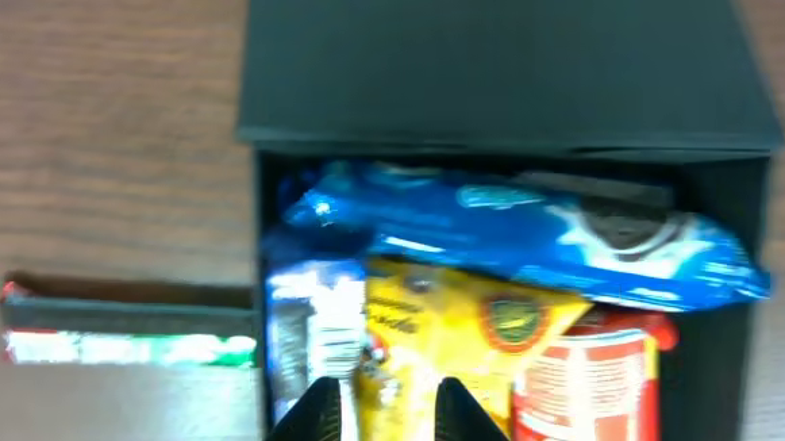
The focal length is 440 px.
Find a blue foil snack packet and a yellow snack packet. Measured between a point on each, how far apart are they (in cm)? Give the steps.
Blue foil snack packet: pixel (646, 257), depth ~ 16.2 cm
Yellow snack packet: pixel (464, 325), depth ~ 15.6 cm
Gap in the image plane ~ 7.3 cm
Depth gap = 16.2 - 15.6 = 0.6 cm
Total distance = sqrt(gap in the image plane**2 + depth gap**2) = sqrt(7.3**2 + 0.6**2) = 7.3 cm
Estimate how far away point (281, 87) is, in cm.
15.0
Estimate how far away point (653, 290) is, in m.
0.166
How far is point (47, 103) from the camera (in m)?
0.212
